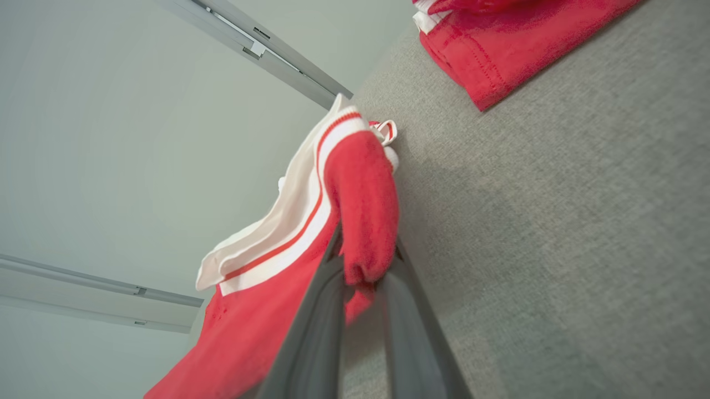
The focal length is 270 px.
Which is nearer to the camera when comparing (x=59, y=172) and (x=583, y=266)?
(x=583, y=266)

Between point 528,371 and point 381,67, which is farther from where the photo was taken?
point 381,67

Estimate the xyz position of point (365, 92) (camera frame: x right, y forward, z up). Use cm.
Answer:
(1.2, 30.9, 11.8)

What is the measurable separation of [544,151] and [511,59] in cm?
5.4

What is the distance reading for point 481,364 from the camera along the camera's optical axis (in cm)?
10.6

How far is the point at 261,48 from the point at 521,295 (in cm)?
64.2

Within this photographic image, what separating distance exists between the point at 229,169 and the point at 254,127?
0.146m

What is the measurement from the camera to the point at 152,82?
1.860 feet

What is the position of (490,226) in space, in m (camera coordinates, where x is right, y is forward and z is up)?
(0.061, 0.123, -0.014)

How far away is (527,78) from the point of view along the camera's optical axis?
0.439 feet

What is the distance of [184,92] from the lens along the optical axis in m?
0.592

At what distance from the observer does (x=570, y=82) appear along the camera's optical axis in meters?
0.119

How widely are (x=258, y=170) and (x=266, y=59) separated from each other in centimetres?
28.8

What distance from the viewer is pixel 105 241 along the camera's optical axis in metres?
0.797

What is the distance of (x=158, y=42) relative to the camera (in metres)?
0.526

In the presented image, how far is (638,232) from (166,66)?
0.735m

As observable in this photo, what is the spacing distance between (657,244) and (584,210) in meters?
0.023

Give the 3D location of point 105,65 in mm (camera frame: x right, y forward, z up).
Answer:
(-511, 530, 268)

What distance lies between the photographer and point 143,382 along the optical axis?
805mm

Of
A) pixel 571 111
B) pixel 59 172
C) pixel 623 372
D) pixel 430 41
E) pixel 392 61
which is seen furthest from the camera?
pixel 59 172

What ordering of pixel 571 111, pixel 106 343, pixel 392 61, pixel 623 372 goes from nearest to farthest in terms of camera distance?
pixel 623 372, pixel 571 111, pixel 392 61, pixel 106 343

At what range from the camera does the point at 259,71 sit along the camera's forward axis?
0.597 metres

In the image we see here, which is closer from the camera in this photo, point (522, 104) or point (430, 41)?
point (522, 104)
